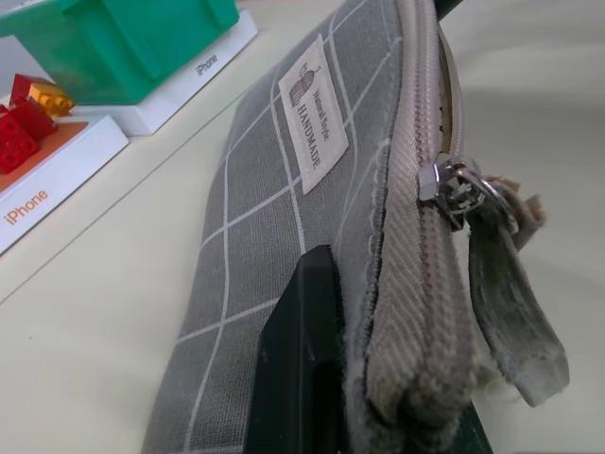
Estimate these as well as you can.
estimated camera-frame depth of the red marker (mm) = red marker not visible
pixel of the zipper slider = <444, 179>
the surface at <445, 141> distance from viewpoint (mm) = 78
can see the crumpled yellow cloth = 0
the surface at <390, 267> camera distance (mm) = 62
